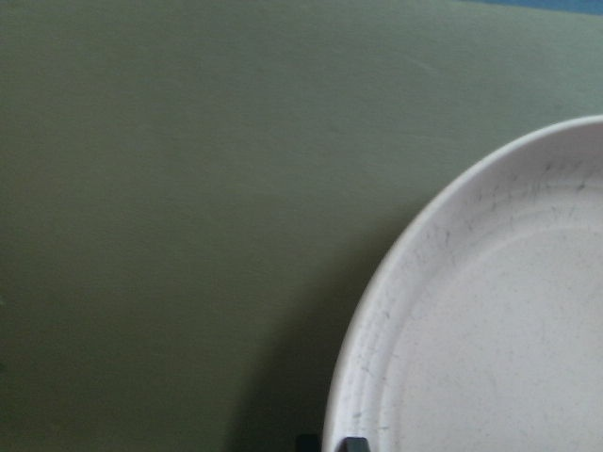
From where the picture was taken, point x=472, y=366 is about 158 mm away.
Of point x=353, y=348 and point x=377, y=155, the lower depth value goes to point x=353, y=348.
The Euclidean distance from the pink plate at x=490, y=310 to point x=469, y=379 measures 26 mm.
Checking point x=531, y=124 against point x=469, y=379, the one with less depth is point x=469, y=379.
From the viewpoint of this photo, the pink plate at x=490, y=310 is 161 mm away.
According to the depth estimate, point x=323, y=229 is 164 mm from the camera.
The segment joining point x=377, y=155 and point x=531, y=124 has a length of 70 mm.
